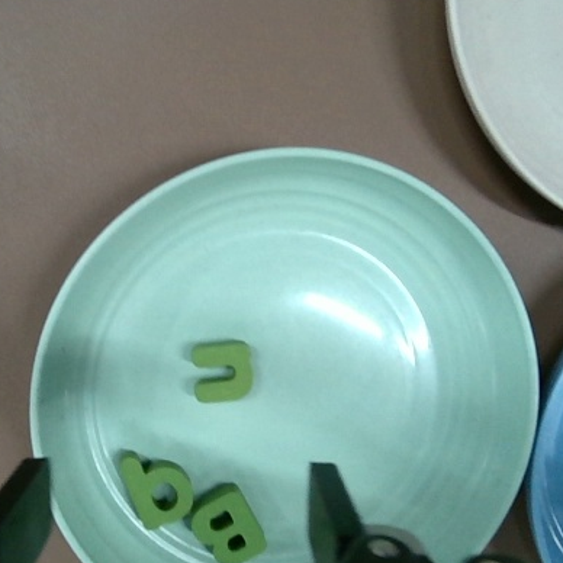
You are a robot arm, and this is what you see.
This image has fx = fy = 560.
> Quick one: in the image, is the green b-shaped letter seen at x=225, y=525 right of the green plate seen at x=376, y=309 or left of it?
Left
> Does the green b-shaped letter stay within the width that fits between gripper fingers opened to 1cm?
Nope
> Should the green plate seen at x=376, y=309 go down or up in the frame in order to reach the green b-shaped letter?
Down
